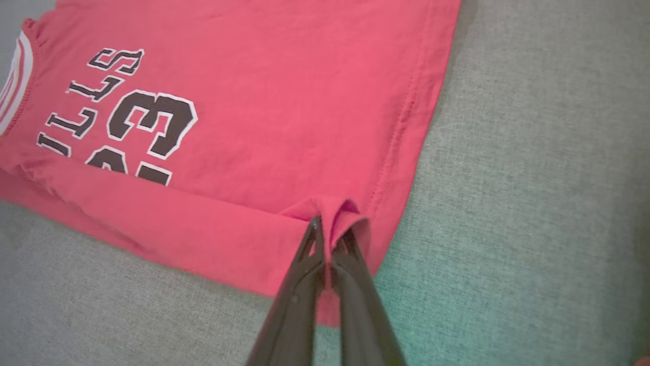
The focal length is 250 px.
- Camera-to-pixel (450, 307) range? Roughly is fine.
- 12 cm
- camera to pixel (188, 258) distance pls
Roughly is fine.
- 14 cm
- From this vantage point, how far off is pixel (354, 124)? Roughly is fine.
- 15 cm
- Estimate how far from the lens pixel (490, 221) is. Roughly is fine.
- 12 cm
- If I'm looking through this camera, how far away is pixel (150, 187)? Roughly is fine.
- 16 cm
